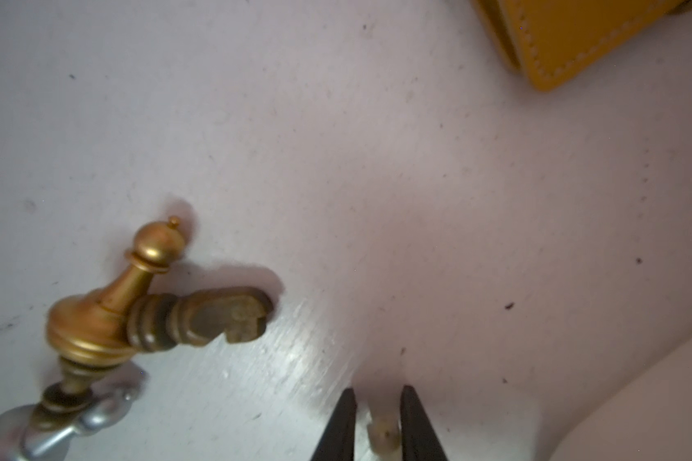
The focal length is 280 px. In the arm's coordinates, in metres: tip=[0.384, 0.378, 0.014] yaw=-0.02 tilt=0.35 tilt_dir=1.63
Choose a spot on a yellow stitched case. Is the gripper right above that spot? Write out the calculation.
Yellow stitched case: at (550, 36)
Going straight down, the gripper lands at: (381, 394)
Offset right in the image ≈ 0.042 m
Offset up in the image ≈ 0.102 m
Image right, in the arm's axes = (cos(yaw), sin(yaw)) = (cos(-0.02), sin(-0.02)) = (1.000, -0.020)
Image up, in the arm's axes = (-sin(yaw), cos(yaw)) = (0.020, 1.000)
Move = offset right · image right + offset up · image up = 0.042 · (1.000, -0.020) + 0.102 · (0.020, 1.000) = (0.044, 0.101) m
Goal = tip + move = (0.384, 0.378) + (0.044, 0.101) = (0.428, 0.479) m
Length of the move = √(0.044² + 0.101²) = 0.110 m
Lined up (within 0.02 m)? 0.110 ≥ 0.02, so no
